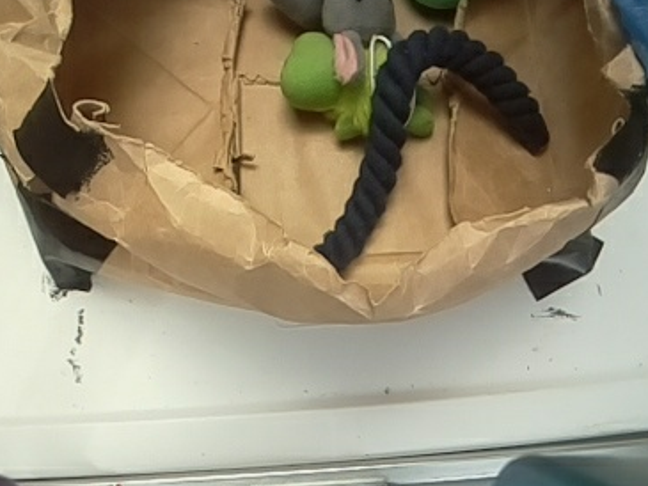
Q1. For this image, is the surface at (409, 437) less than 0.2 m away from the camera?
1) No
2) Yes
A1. 1

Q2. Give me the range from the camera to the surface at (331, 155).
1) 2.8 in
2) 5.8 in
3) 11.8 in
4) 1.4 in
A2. 3

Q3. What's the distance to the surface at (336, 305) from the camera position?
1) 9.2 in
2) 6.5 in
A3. 2

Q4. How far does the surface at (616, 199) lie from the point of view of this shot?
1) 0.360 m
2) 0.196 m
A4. 2

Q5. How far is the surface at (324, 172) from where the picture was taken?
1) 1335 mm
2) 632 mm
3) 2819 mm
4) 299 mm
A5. 4

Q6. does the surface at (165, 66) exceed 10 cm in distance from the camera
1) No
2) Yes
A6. 2

